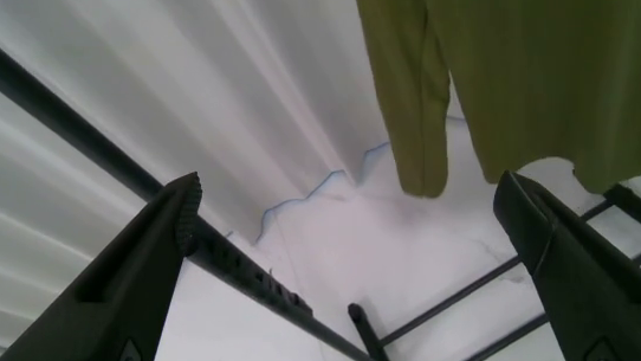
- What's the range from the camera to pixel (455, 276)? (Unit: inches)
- 39.7 inches
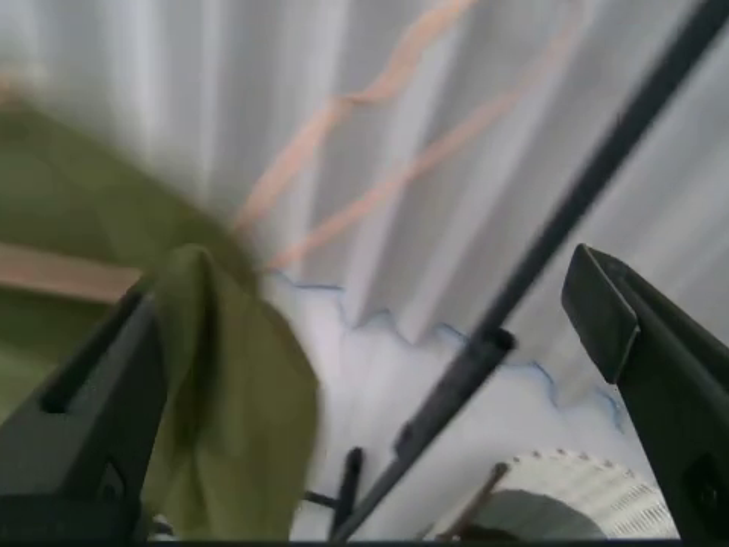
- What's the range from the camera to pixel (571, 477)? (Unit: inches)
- 30.8 inches
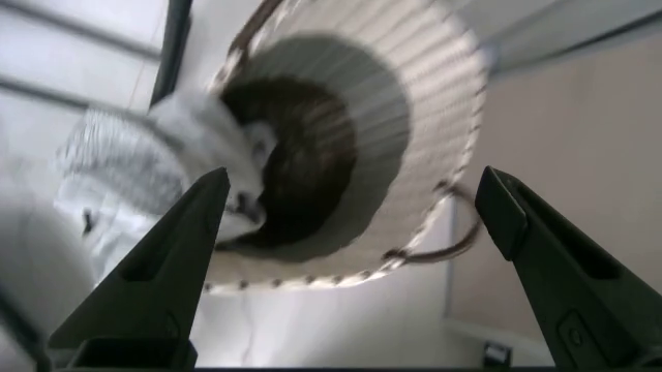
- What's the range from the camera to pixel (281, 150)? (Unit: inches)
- 31.8 inches
